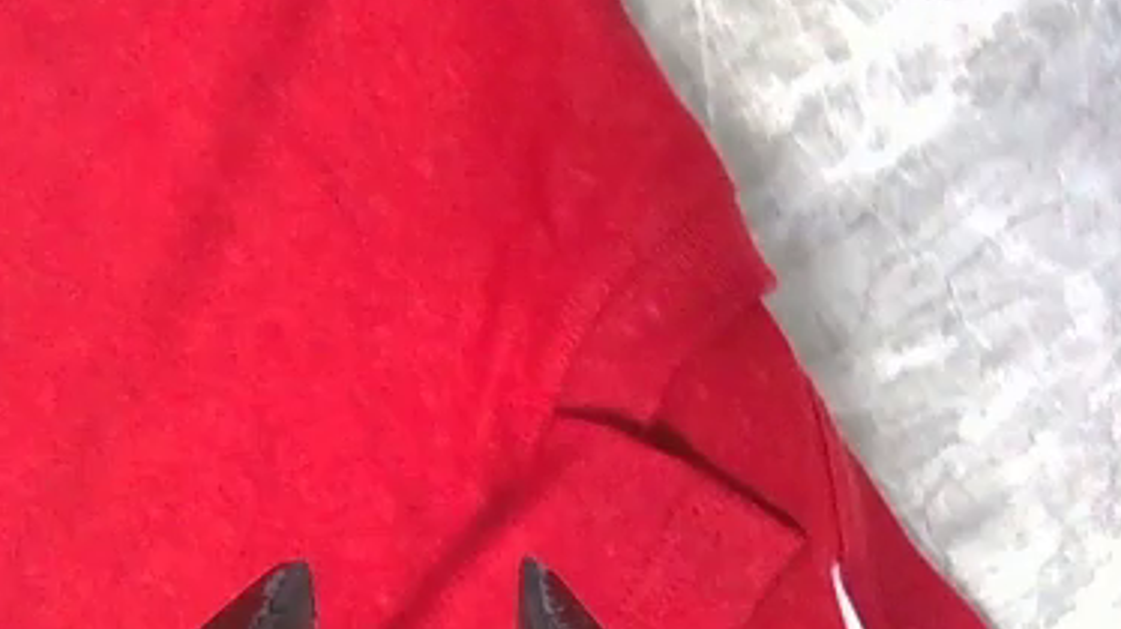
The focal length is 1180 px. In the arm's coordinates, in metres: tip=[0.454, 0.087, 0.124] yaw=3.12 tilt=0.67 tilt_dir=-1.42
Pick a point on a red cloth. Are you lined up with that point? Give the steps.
Red cloth: pixel (64, 184)
Spot straight below the gripper: (502, 431)
Offset right in the image ≈ -0.093 m
Offset up in the image ≈ 0.052 m
Image right, in the arm's axes = (cos(yaw), sin(yaw)) = (cos(3.12), sin(3.12)) = (-1.000, 0.022)
Image up, in the arm's axes = (-sin(yaw), cos(yaw)) = (-0.022, -1.000)
Move = offset right × image right + offset up × image up = -0.093 × (-1.000, 0.022) + 0.052 × (-0.022, -1.000) = (0.092, -0.054) m
New position = tip + move = (0.454, 0.087) + (0.092, -0.054) = (0.546, 0.033) m
Distance to move = √(0.092² + (-0.054)²) = 0.107 m
Lined up (within 0.02 m)? 0.107 ≥ 0.02, so no
